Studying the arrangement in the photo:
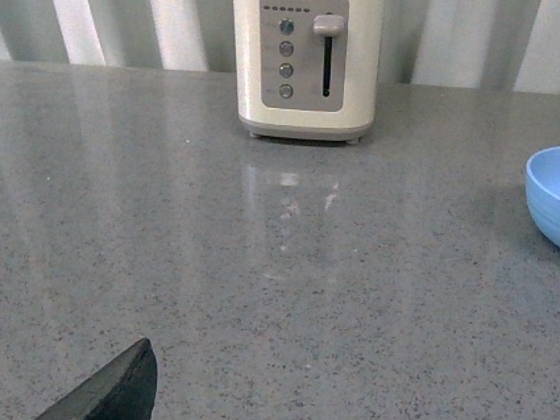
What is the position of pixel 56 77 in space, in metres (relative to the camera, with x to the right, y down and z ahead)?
(-0.336, -0.199, 0.834)

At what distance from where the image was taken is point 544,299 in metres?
0.34

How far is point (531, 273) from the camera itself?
37.1 centimetres

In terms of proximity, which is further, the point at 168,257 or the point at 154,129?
the point at 154,129

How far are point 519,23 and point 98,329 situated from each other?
72.9 centimetres

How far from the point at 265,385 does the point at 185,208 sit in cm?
21.8

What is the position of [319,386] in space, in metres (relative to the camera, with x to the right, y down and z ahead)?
(0.022, 0.097, 0.281)

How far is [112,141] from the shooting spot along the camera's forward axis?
604mm

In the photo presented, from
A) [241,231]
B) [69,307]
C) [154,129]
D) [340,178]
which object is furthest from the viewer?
[154,129]

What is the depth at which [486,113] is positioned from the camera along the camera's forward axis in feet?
2.31

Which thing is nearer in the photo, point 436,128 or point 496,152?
point 496,152

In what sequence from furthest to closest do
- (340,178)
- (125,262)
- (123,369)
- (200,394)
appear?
(340,178) → (125,262) → (200,394) → (123,369)

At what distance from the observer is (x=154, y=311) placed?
1.117 feet

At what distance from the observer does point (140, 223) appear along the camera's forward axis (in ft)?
1.45

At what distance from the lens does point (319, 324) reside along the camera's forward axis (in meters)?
0.33

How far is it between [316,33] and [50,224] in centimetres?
29.0

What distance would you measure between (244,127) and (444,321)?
0.35m

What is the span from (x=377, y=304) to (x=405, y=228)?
0.353 ft

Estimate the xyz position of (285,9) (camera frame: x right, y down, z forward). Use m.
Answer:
(0.006, -0.189, 0.513)

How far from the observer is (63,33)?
0.88 metres

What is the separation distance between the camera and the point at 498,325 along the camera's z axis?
1.057ft

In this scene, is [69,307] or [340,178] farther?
[340,178]

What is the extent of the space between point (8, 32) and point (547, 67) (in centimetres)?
85.2
